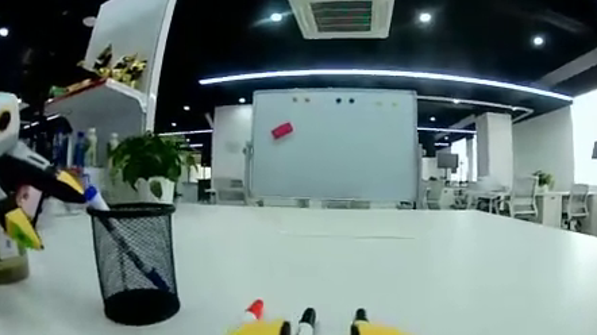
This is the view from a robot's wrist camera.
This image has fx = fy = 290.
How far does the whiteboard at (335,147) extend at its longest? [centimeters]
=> Approx. 89.3 centimeters
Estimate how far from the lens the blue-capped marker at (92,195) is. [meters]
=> Approx. 0.175 meters
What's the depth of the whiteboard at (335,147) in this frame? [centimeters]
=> Approx. 146.6 centimeters
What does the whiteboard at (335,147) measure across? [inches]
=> Approx. 23.5 inches
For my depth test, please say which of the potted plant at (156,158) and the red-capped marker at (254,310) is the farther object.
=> The potted plant
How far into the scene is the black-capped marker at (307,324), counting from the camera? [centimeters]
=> Approx. 19.5 centimeters
